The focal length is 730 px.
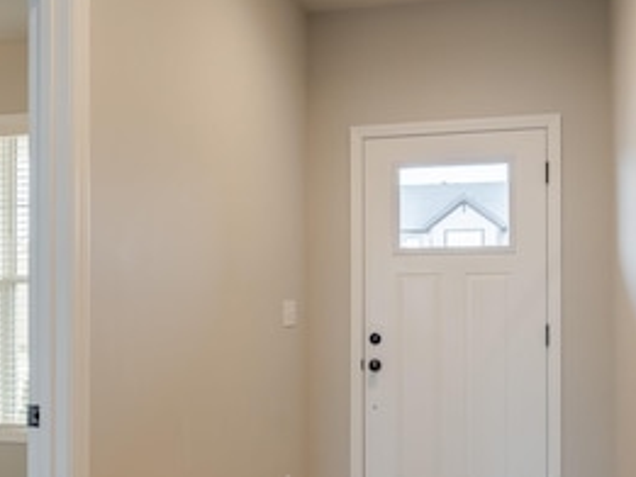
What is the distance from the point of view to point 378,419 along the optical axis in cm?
380

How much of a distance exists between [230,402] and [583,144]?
7.14 feet

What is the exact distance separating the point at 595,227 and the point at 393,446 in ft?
4.98

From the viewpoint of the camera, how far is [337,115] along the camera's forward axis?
159 inches

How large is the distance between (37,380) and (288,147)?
7.07 ft

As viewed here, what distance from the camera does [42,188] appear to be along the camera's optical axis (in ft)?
6.15

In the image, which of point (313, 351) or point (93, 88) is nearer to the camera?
point (93, 88)

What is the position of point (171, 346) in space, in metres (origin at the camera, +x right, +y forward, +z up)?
(-0.48, 2.39, -0.37)

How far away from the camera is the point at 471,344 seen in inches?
146

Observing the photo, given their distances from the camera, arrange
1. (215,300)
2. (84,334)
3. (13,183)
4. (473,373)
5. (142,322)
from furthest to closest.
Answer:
(13,183) > (473,373) > (215,300) > (142,322) > (84,334)

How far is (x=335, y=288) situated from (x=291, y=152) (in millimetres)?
755

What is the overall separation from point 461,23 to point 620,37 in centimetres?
87

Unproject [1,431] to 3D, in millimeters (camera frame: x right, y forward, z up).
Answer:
(-2005, 4525, -1236)

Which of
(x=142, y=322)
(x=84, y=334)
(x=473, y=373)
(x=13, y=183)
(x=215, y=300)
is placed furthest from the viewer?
(x=13, y=183)

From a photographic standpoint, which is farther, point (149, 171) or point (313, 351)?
point (313, 351)

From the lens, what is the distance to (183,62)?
2.60 meters

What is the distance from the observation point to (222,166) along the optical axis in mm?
2900

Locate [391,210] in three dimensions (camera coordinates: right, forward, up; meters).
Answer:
(0.39, 3.89, 0.13)

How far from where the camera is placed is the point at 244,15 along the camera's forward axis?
3.23m

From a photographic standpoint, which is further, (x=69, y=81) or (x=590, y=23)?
(x=590, y=23)

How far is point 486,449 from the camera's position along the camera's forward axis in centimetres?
364

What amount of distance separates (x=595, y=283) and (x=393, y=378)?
1.12m

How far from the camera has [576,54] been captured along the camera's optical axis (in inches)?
148
